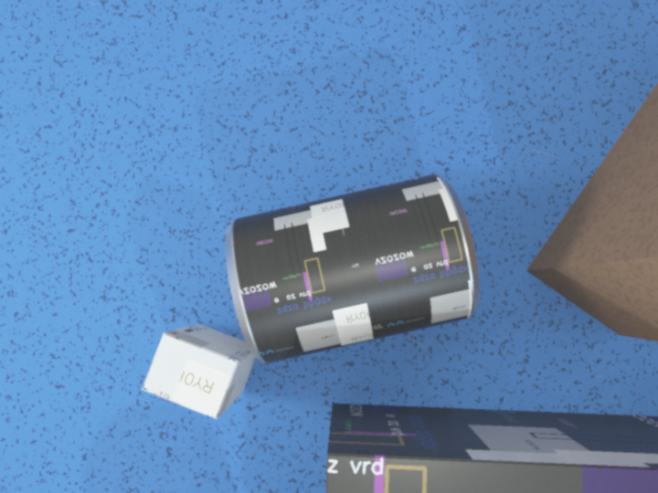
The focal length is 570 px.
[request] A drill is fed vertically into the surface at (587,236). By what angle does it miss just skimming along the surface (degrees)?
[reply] 0
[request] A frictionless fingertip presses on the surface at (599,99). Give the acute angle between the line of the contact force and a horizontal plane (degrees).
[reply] 90
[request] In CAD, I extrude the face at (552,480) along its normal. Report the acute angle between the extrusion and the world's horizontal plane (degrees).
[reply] 90
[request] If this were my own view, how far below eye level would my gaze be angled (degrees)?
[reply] 85
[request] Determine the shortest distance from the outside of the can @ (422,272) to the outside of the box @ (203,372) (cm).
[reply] 0.4
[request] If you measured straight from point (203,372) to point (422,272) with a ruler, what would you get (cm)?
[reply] 10.8
